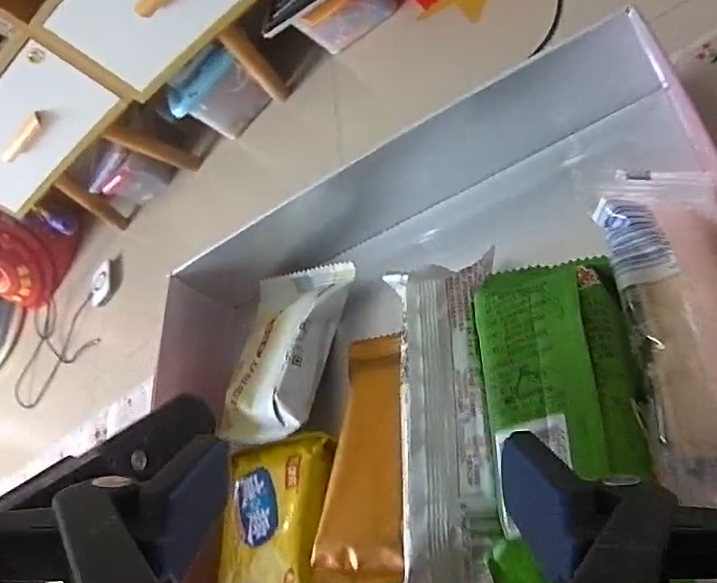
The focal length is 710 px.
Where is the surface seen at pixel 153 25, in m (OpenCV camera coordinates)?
(-0.302, -0.388, 0.957)

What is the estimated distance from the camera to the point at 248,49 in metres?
1.05

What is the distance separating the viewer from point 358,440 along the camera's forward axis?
25.8cm

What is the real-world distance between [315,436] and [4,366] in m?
1.52

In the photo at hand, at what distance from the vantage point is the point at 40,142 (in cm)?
110.9

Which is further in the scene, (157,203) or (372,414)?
(157,203)

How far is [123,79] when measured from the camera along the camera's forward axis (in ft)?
3.38

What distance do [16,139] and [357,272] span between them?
0.98 meters

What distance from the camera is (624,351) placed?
186mm

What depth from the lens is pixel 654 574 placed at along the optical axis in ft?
0.23

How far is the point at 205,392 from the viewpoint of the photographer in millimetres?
332

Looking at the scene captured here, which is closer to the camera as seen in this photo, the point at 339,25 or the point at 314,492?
the point at 314,492

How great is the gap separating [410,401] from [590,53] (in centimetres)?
14.3

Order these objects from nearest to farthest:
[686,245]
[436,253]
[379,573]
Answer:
[686,245] → [379,573] → [436,253]

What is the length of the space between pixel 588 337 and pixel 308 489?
0.12 meters

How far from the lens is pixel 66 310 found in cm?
138.2

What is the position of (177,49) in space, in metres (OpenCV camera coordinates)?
(-0.272, -0.361, 0.998)
